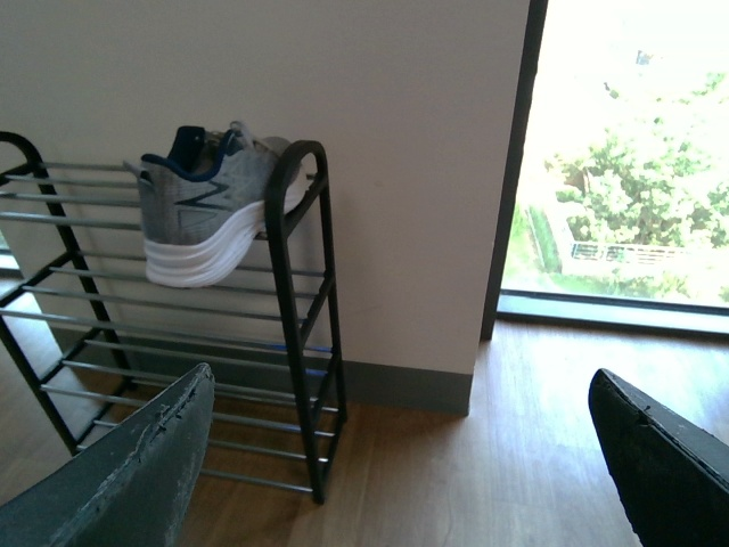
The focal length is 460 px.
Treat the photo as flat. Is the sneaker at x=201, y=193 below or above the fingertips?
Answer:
The sneaker at x=201, y=193 appears above the fingertips in the photo.
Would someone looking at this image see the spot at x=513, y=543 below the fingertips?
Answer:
Yes.
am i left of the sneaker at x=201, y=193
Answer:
no
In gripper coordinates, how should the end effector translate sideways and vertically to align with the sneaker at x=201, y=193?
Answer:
Aligning the claw with the sneaker at x=201, y=193 in gripper coordinates takes 15.5 centimeters left and 6.6 centimeters down.
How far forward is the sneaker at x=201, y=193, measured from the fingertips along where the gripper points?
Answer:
Moving straight along its axis, the tool tip reaches the level of the sneaker at x=201, y=193 after 31.1 centimeters.
